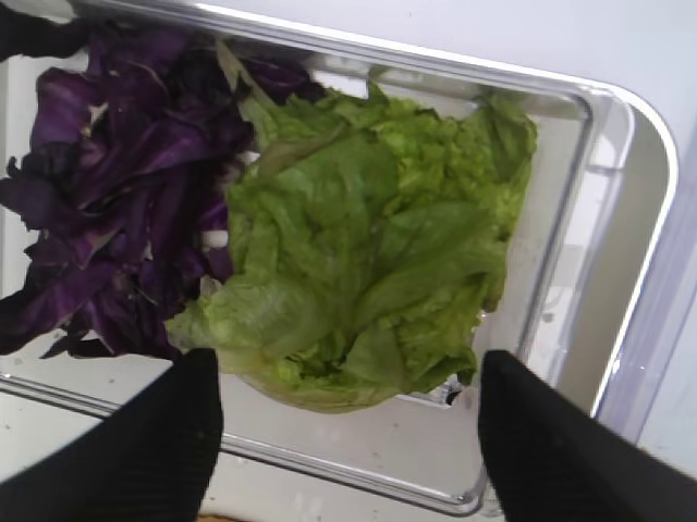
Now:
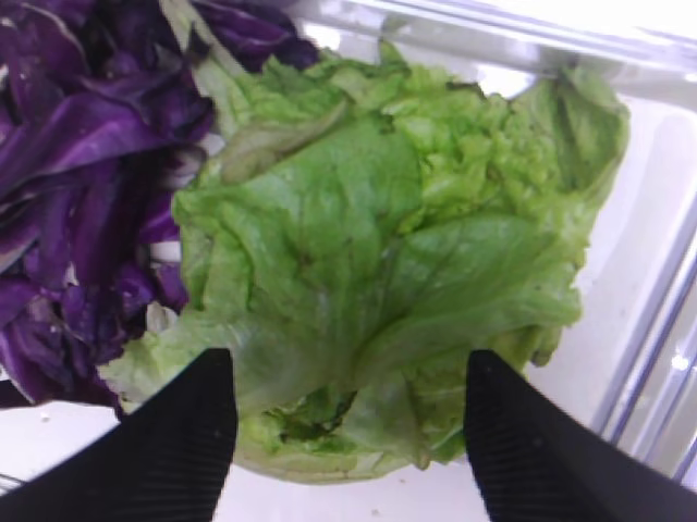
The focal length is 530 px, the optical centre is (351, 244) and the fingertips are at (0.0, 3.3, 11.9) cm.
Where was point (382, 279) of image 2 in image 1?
[372, 248]
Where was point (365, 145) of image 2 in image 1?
[357, 150]
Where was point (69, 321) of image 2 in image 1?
[143, 288]
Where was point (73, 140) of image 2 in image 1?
[158, 151]
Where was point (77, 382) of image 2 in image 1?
[144, 340]
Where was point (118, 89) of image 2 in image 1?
[189, 116]
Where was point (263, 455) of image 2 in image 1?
[286, 390]
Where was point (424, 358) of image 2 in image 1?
[404, 306]
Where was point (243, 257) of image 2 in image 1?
[274, 229]
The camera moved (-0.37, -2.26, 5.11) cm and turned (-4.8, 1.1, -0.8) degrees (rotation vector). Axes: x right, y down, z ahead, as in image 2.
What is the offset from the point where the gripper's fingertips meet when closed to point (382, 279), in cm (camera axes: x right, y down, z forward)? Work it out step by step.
Same point in image 1: (372, 248)
Lens distortion: small
Corrected for the turn = (372, 248) rotated by (4.8, -1.1, 0.8) degrees = (362, 204)
Shift in y = 204 − 279 = -75 px
Pixels from centre = 204 − 244 = -40 px
Depth = (focal length × move down − pixels from centre × move ahead) ÷ shift = (530 × (-2.26) − (-40) × 5.11) ÷ (-75) = (-1197.8 − (-204.4)) ÷ (-75) = -993.4 ÷ (-75) = 13.2 cm
Right of the camera = (x − centre x) × depth ÷ focal length = (382 − 351) × 13.2 ÷ 530 = 0.8 cm
Down from the camera = (y − centre y) × depth ÷ focal length = (279 − 244) × 13.2 ÷ 530 = 0.9 cm
Offset = (right, down, depth) − fingertips = (0.8, 0.9, 13.2) − (0.0, 3.3, 11.9) = (0.8, -2.4, 1.3) cm
Between the fingers? no
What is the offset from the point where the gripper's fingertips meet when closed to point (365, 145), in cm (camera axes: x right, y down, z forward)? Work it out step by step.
Same point in image 1: (357, 150)
Lens distortion: small
Corrected for the turn = (357, 150) rotated by (4.8, -1.1, 0.8) degrees = (348, 103)
Shift in y = 103 − 145 = -42 px
Pixels from centre = 103 − 244 = -141 px
Depth = (focal length × move down − pixels from centre × move ahead) ÷ shift = (530 × (-2.26) − (-141) × 5.11) ÷ (-42) = (-1197.8 − (-720.51)) ÷ (-42) = -477.29 ÷ (-42) = 11.4 cm
Right of the camera = (x − centre x) × depth ÷ focal length = (365 − 351) × 11.4 ÷ 530 = 0.3 cm
Down from the camera = (y − centre y) × depth ÷ focal length = (145 − 244) × 11.4 ÷ 530 = -2.1 cm
Offset = (right, down, depth) − fingertips = (0.3, -2.1, 11.4) − (0.0, 3.3, 11.9) = (0.3, -5.4, -0.5) cm
Between the fingers? no
